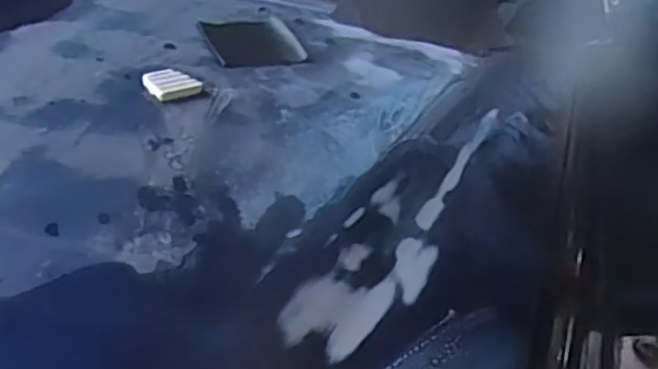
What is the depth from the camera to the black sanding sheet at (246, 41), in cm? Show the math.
Edges: (198, 23), (308, 58)
True size parallel to the image plane ≈ 15.6 cm
Size in the image = √((308 - 198)² + (58 - 23)²) = 115 px
Focal length ≈ 650 px
Depth = focal length · true size / size in the image = 650 · 15.6 / 115 = 88.2 cm
